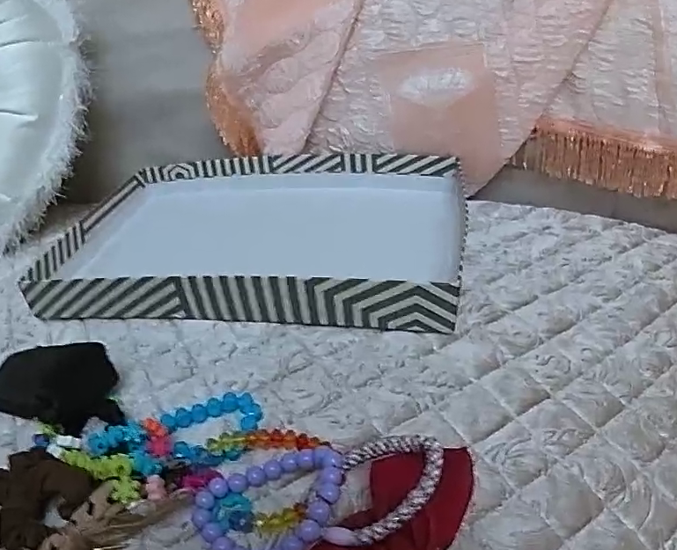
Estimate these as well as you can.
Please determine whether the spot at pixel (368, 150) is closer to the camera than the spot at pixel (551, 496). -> No
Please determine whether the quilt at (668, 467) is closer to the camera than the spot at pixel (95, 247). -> Yes
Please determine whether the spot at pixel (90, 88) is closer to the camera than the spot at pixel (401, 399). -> No
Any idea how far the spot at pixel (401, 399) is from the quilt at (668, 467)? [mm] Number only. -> 152
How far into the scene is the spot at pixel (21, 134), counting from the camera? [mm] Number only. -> 479
